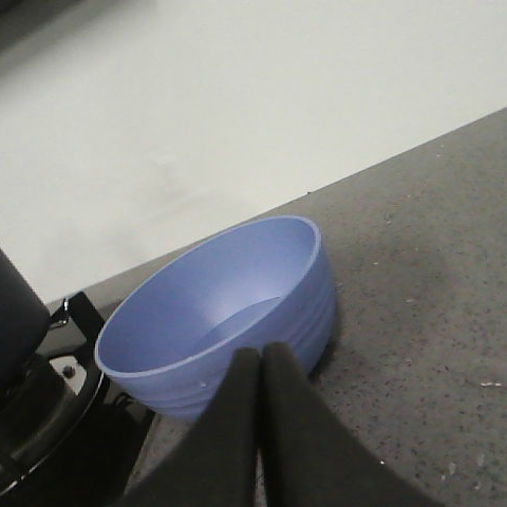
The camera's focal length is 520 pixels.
To line up with the periwinkle ribbed bowl @ (222, 317), the gripper must shift left.
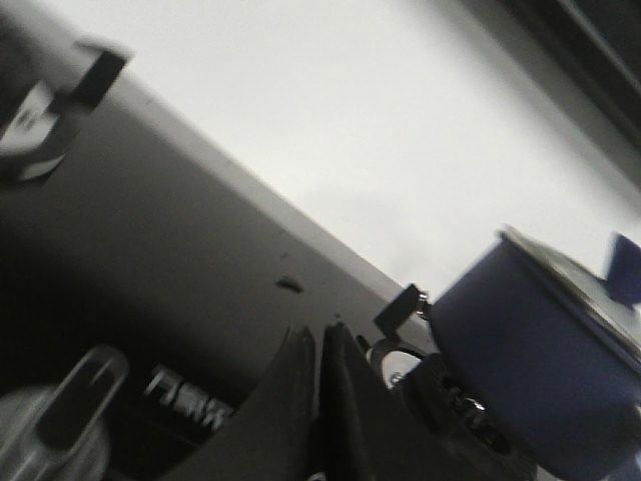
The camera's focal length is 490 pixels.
To line up with the pot @ (530, 362), the gripper must shift right.
